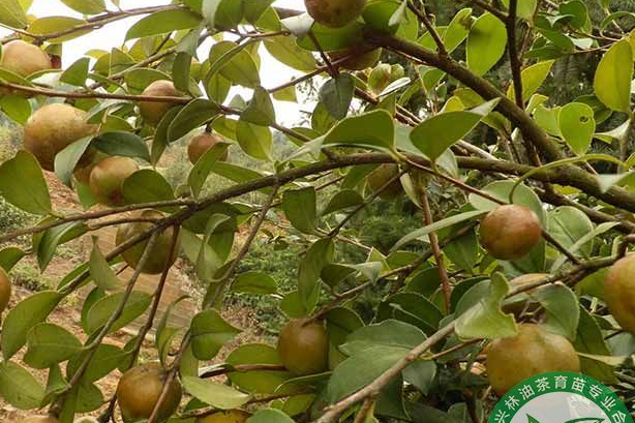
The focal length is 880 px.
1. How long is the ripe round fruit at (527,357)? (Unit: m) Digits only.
0.036
